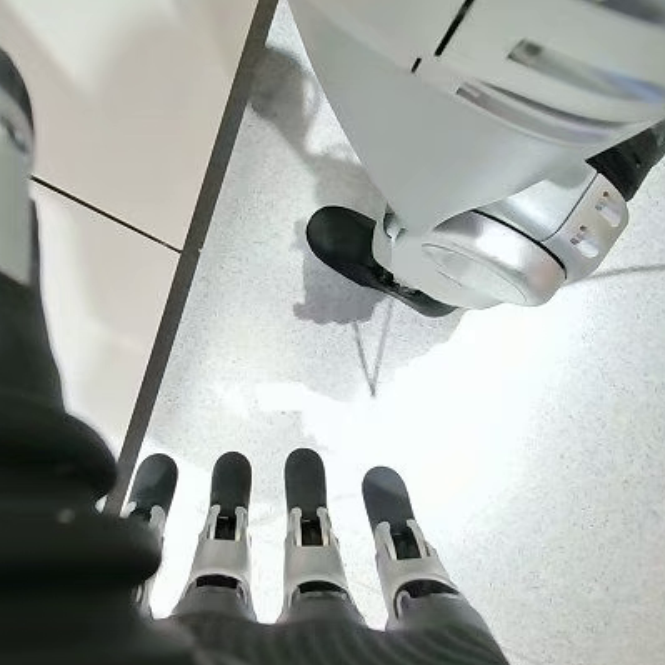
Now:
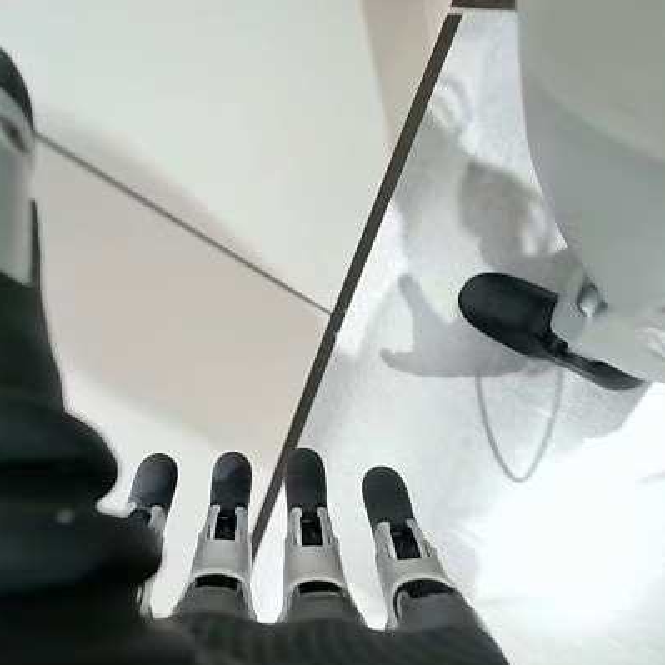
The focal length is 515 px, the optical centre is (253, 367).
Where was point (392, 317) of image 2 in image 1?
[244, 254]
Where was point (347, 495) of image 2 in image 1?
[209, 430]
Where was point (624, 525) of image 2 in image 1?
[438, 431]
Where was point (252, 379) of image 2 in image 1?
[98, 321]
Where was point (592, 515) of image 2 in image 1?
[414, 426]
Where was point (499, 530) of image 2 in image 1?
[340, 446]
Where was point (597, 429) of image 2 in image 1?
[418, 352]
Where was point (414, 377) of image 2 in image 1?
[266, 313]
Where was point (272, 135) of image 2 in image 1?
[87, 52]
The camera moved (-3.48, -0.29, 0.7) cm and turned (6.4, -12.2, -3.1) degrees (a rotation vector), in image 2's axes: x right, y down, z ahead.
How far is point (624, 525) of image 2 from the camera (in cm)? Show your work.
Same point in image 1: (438, 431)
Lens distortion: too large to triangulate
Depth: about 50.0 cm
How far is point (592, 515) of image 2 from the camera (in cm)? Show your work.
Same point in image 1: (414, 426)
Lens distortion: too large to triangulate
Depth: about 50.7 cm
